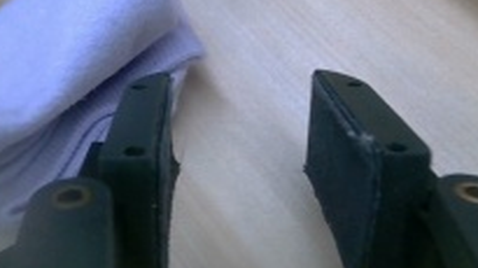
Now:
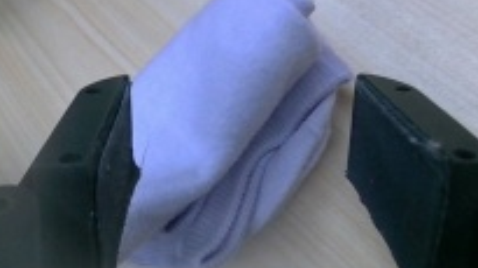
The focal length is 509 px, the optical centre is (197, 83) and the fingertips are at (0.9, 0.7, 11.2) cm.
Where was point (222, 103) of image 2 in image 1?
[61, 46]
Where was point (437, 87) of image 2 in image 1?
[283, 84]
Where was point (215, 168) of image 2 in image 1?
[41, 110]
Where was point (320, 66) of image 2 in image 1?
[175, 38]
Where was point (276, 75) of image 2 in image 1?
[123, 28]
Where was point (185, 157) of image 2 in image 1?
[15, 96]
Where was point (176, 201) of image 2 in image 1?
out of view
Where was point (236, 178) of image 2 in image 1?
[69, 135]
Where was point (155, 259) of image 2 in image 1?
out of view
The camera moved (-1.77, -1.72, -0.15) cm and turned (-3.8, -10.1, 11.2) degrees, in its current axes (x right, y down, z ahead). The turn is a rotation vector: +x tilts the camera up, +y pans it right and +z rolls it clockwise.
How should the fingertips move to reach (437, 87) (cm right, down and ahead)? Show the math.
In image 1: (283, 84)
Lens distortion: small
Without the rotation = (283, 84) rotated by (3.8, 10.1, -11.2) degrees = (374, 23)
Disparity in y = 23 − 87 = -64 px
Pixels from centre = 23 − 83 = -60 px
Depth = (focal length × move down − pixels from centre × move ahead) / disparity = (509 × (-1.72) − (-60) × (-0.15)) / (-64) = (-875.48 − 9) / (-64) = -884.48 / (-64) = 13.8 cm
Right of the camera = (x − centre x) × depth / focal length = (437 − 197) × 13.8 / 509 = 6.5 cm
Down from the camera = (y − centre y) × depth / focal length = (87 − 83) × 13.8 / 509 = 0.1 cm
Offset = (right, down, depth) − fingertips = (6.5, 0.1, 13.8) − (0.9, 0.7, 11.2) = (5.6, -0.6, 2.6) cm
If I closed now, would that point be between the fingertips? no
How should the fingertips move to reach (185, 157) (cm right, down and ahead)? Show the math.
In image 1: (15, 96)
Lens distortion: small
Without the rotation = (15, 96) rotated by (3.8, 10.1, -11.2) degrees = (113, 88)
Disparity in x = 113 − 185 = -72 px
Pixels from centre = 113 − 197 = -84 px
Depth = (focal length × move right − pixels from centre × move ahead) / disparity = (509 × (-1.77) − (-84) × (-0.15)) / (-72) = (-900.93 − 12.6) / (-72) = -913.53 / (-72) = 12.7 cm
Right of the camera = (x − centre x) × depth / focal length = (185 − 197) × 12.7 / 509 = -0.3 cm
Down from the camera = (y − centre y) × depth / focal length = (157 − 83) × 12.7 / 509 = 1.8 cm
Offset = (right, down, depth) − fingertips = (-0.3, 1.8, 12.7) − (0.9, 0.7, 11.2) = (-1.2, 1.1, 1.5) cm
If I closed now, would that point be between the fingertips? maybe
